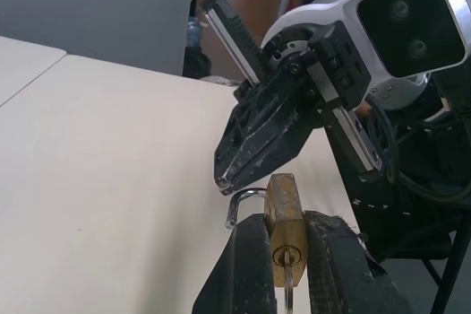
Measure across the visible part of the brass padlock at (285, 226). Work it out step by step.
Real span ~ 3.7 cm
Edges: (278, 173), (294, 286)
Span in the image = sqrt((294 - 278)**2 + (286 - 173)**2) = 114 px
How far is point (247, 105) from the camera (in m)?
0.154
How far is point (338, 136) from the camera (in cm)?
16.7
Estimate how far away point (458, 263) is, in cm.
82.8
